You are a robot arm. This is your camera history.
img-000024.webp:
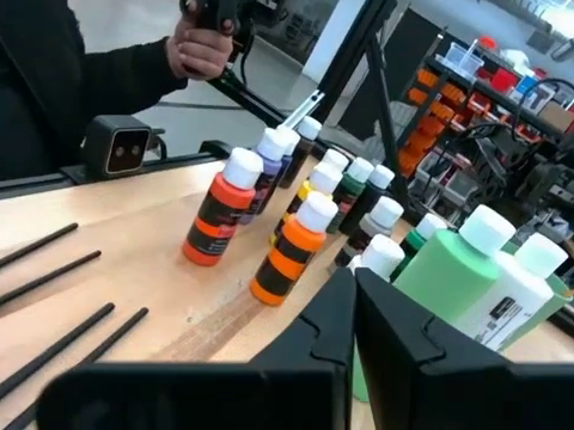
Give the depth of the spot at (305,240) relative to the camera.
about 11.7 inches

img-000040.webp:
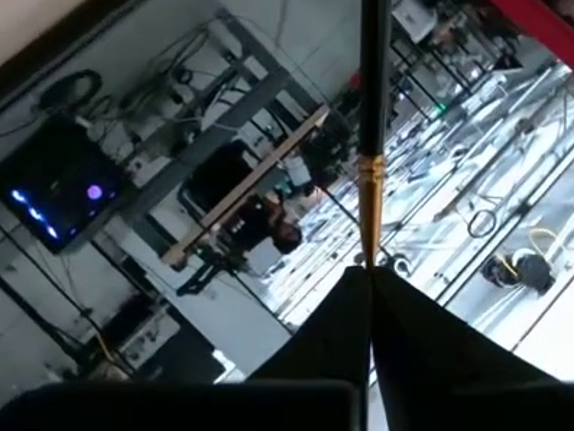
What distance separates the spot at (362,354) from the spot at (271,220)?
about 115.3 inches

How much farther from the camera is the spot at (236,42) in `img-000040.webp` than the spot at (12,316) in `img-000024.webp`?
92.8 inches

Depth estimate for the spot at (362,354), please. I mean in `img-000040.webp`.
about 2.6 inches

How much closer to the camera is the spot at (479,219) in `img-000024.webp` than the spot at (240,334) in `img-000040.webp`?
122.7 inches

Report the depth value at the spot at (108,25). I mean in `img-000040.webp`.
about 14.3 inches

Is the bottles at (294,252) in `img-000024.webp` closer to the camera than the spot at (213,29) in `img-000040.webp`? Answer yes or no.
yes

